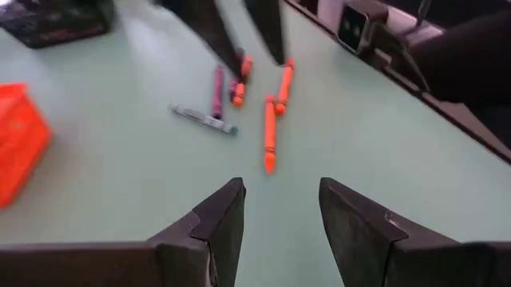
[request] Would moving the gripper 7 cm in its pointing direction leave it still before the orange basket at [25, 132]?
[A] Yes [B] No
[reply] [A]
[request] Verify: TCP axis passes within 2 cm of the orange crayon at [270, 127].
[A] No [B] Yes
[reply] [B]
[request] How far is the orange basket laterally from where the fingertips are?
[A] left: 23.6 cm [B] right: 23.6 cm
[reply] [A]
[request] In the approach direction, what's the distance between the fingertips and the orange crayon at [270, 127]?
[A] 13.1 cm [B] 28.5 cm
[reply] [A]
